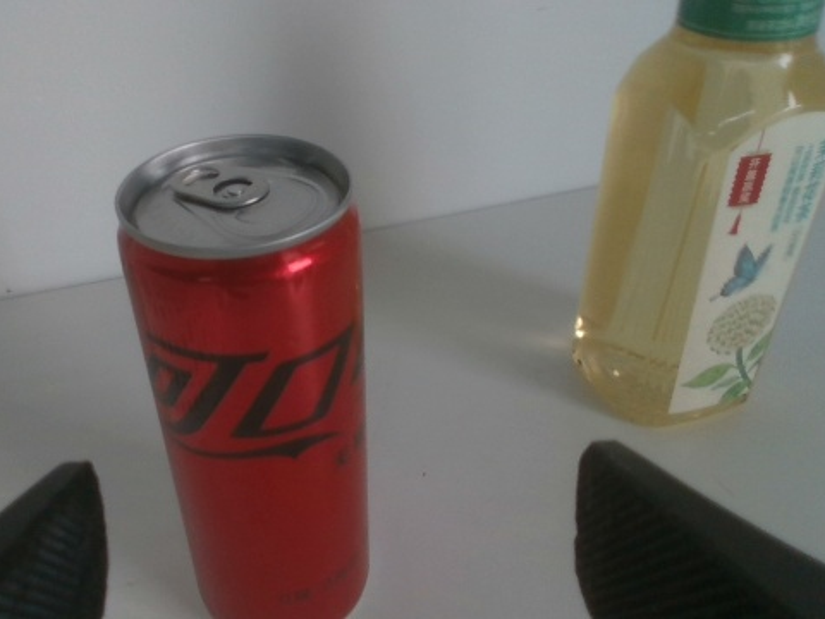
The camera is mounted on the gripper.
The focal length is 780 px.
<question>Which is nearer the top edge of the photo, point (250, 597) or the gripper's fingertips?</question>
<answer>The gripper's fingertips are nearer the top of the photo than point (250, 597).</answer>
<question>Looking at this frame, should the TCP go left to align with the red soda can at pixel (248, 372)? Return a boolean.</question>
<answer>true</answer>
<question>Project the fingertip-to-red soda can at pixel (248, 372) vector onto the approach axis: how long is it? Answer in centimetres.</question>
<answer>Around 5.3cm forward.</answer>
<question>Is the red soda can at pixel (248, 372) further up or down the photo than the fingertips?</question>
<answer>The red soda can at pixel (248, 372) is further up in the photo.</answer>
